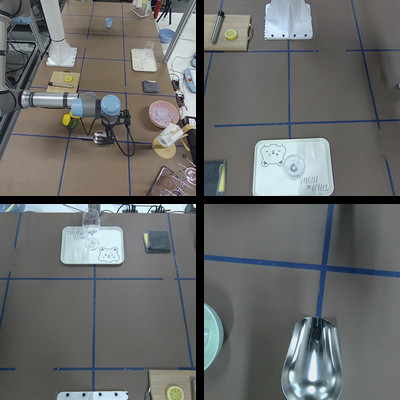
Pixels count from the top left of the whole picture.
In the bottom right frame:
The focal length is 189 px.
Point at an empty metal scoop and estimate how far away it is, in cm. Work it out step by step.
Location: (313, 367)
Opposite edges: (285, 358), (340, 358)
Apparent size = 340 − 285 = 55 px
True size ≈ 9.2 cm
Depth = focal length × true size / apparent size = 189 × 9.2 / 55 = 31.6 cm
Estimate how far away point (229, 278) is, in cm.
35.9
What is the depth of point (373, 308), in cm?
33.2
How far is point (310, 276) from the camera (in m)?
0.34
